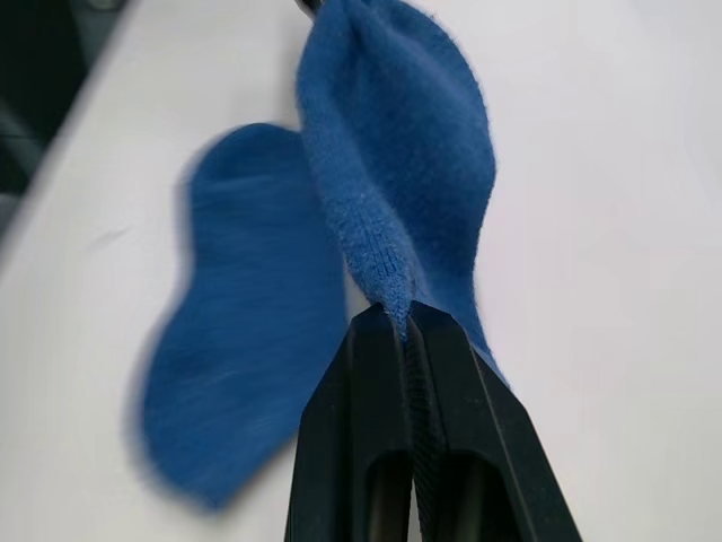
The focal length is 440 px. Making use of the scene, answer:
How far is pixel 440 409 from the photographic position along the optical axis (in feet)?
0.205

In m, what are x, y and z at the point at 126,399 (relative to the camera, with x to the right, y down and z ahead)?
(-0.090, 0.049, 0.169)

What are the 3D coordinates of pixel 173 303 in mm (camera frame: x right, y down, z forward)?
(-81, 14, 189)

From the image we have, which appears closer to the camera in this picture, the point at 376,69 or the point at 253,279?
the point at 376,69

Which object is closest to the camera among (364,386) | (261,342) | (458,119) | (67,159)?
(364,386)

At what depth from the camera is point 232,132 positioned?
0.731 feet

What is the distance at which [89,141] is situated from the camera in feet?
0.750

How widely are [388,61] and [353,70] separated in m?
0.012

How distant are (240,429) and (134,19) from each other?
0.880ft

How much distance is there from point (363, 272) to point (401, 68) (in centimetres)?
7.4

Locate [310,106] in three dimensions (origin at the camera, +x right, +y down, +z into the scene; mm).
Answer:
(-15, -50, 132)

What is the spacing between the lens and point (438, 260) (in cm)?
14.0

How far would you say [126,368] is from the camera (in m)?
0.175

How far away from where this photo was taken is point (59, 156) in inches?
8.80

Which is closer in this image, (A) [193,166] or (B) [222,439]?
(B) [222,439]

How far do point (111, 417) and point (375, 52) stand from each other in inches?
6.36

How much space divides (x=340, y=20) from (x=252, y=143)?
0.094 m

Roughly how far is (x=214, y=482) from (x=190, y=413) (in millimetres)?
26

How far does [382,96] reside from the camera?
0.137 meters

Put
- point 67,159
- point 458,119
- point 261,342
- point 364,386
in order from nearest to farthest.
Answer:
point 364,386 → point 458,119 → point 261,342 → point 67,159

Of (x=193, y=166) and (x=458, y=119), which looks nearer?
(x=458, y=119)

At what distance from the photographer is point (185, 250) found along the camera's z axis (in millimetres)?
202

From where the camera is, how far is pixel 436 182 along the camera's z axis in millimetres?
133
